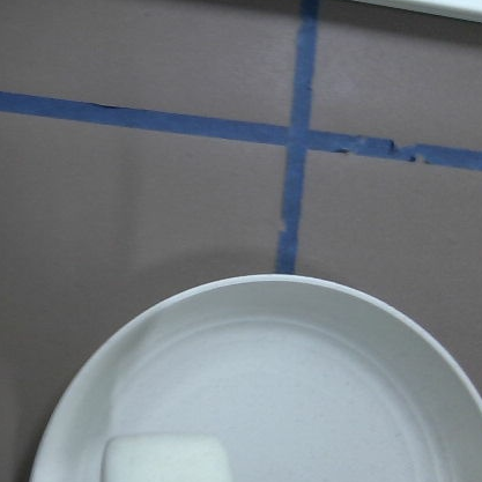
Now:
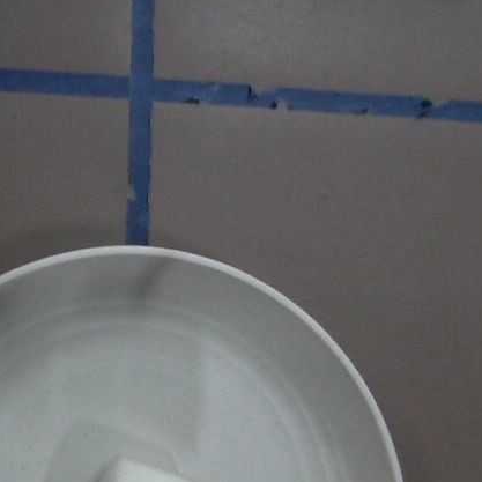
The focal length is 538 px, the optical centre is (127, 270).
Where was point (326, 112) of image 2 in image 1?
[459, 168]
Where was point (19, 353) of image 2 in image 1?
[183, 353]
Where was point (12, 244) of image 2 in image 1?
[179, 262]
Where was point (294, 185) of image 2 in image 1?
[425, 231]
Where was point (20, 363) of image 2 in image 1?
[183, 362]
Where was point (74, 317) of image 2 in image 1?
[231, 328]
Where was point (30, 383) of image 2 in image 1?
[189, 379]
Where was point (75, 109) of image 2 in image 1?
[239, 152]
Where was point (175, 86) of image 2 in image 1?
[326, 137]
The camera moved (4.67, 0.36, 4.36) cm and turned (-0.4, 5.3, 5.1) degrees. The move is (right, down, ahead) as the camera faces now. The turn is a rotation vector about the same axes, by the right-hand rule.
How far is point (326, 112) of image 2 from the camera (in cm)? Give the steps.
Same point in image 1: (459, 168)
Lens distortion: small
Without the rotation = (459, 168) rotated by (0.4, -5.3, -5.1) degrees = (384, 144)
Shift in x = 384 − 326 = 58 px
Pixels from centre = 384 − 127 = 257 px
Depth = (focal length × move right − pixels from centre × move ahead) ÷ shift = (538 × 4.67 − 257 × 4.36) ÷ 58 = (2512.46 − 1120.52) ÷ 58 = 1391.94 ÷ 58 = 24.0 cm
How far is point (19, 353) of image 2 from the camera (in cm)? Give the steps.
Same point in image 1: (183, 353)
Lens distortion: small
Without the rotation = (183, 353) rotated by (0.4, -5.3, -5.1) degrees = (140, 346)
Shift in x = 140 − 19 = 121 px
Pixels from centre = 140 − 127 = 13 px
Depth = (focal length × move right − pixels from centre × move ahead) ÷ shift = (538 × 4.67 − 13 × 4.36) ÷ 121 = (2512.46 − 56.68) ÷ 121 = 2455.78 ÷ 121 = 20.3 cm
